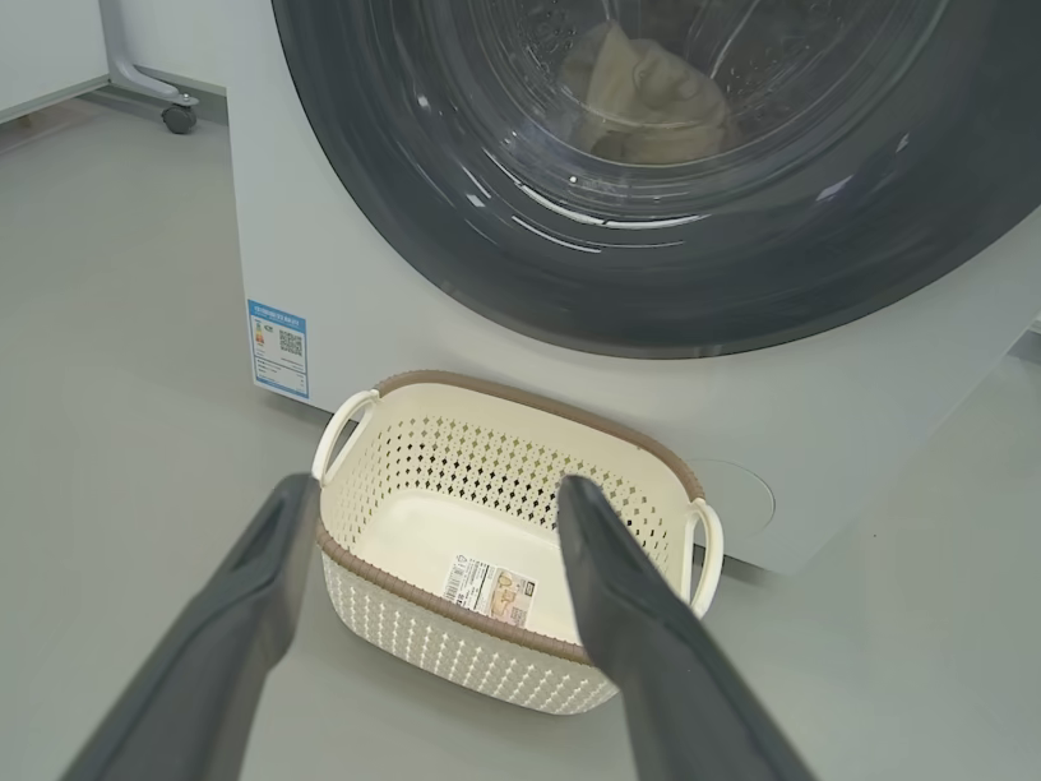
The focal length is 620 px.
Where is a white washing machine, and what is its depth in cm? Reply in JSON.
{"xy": [627, 183], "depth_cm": 42.8}
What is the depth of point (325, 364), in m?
0.617
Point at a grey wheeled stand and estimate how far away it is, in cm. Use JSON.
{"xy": [128, 77], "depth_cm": 124.5}
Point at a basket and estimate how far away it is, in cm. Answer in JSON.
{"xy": [452, 463], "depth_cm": 60.0}
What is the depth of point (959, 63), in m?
0.301
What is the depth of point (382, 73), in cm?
40.4
